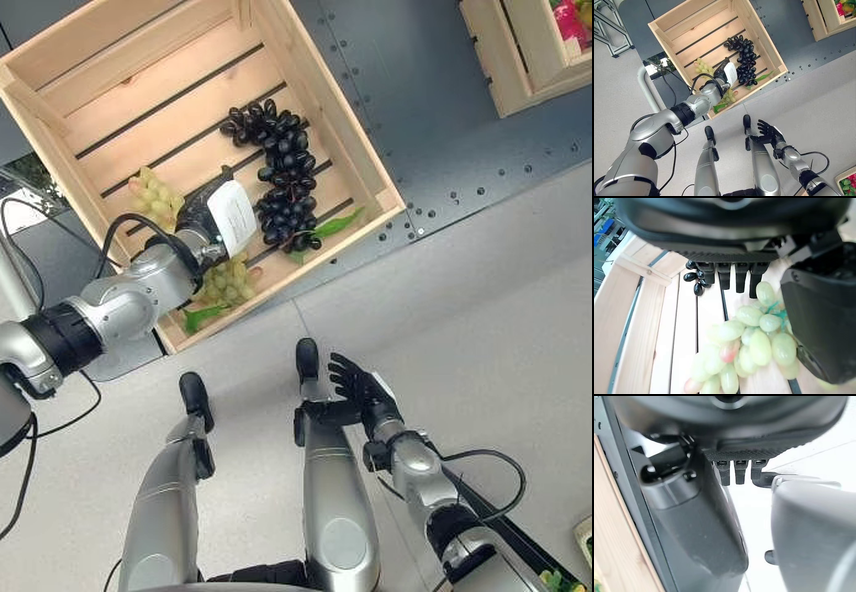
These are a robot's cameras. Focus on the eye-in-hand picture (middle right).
(1) The surface at column 727, row 295 — depth? Tell me briefly.
Solution: Depth: 20.8 cm.
(2) What depth does the camera see the surface at column 736, row 296 at? Tell me briefly.
Solution: Somewhere near 19.7 cm.
(3) Is the surface at column 723, row 204 or is the surface at column 690, row 376 the farther one from the camera? Answer in a sentence.
Solution: The surface at column 690, row 376 is the farther one.
(4) farther from camera: the surface at column 700, row 347 than the surface at column 652, row 250?
Solution: no
(5) Report the depth value at the surface at column 754, row 332. Tell me briefly.
Solution: Roughly 13.1 cm from the viewpoint.
